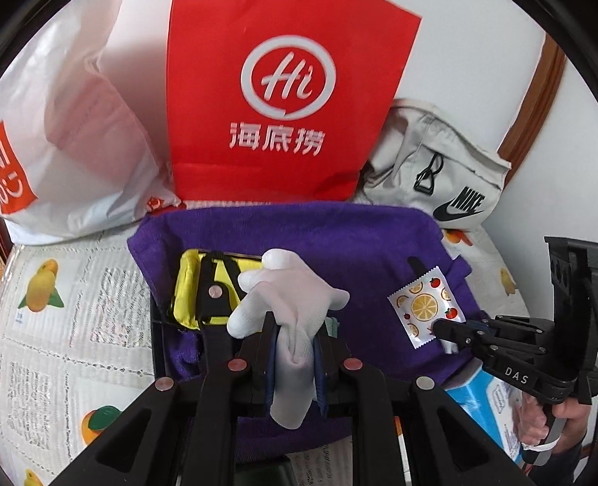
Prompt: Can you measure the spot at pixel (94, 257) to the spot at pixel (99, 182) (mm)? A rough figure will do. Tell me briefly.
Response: roughly 81 millimetres

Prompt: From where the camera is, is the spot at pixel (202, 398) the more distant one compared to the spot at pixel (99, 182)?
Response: Nope

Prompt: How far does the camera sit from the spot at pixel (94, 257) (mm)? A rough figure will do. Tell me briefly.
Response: Looks like 180 millimetres.

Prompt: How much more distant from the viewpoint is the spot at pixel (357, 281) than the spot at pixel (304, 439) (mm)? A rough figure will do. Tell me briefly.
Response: 134 millimetres.

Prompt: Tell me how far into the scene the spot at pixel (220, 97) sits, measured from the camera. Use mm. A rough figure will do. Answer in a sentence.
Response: Its depth is about 180 millimetres.

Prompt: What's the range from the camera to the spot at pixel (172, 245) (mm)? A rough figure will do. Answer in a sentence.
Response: It's roughly 186 millimetres from the lens.

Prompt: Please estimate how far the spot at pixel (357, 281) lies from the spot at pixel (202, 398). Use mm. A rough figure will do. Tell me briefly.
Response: Estimated: 209 millimetres.

